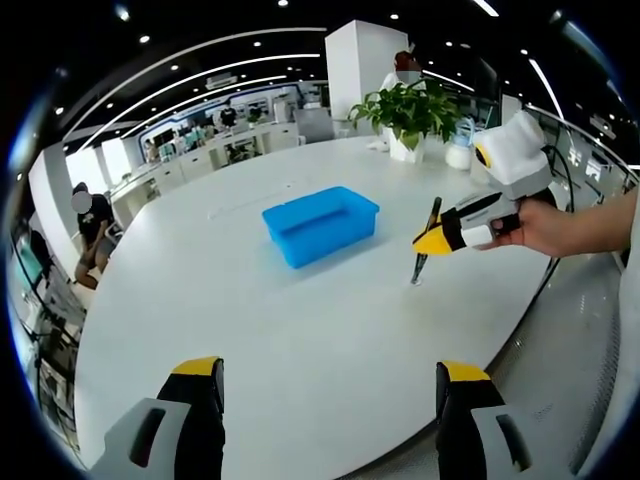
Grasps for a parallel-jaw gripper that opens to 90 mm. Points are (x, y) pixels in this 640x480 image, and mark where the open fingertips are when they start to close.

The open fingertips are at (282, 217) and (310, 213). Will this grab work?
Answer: No

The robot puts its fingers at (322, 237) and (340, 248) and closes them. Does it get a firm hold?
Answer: Yes

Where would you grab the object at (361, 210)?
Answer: [[256, 238], [306, 227]]

